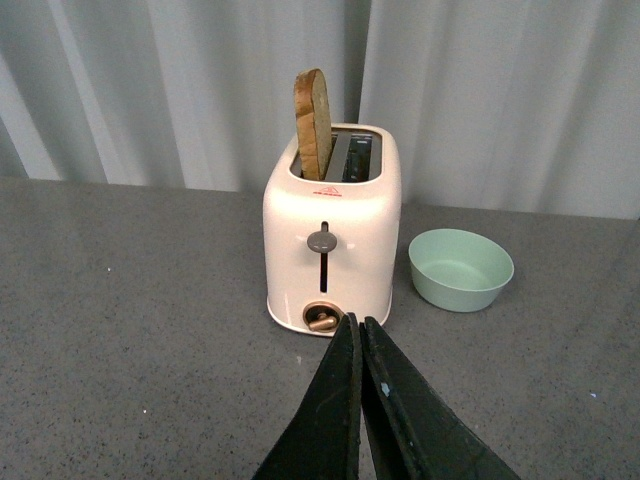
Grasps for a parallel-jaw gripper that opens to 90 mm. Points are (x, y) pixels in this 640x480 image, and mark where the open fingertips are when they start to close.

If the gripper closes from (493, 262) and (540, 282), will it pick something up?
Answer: No

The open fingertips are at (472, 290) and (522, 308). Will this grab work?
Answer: Yes

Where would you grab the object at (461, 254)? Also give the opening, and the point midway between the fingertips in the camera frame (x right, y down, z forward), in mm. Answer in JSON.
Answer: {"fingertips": [[474, 283], [525, 305]], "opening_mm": 59, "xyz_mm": [205, 55, 455]}

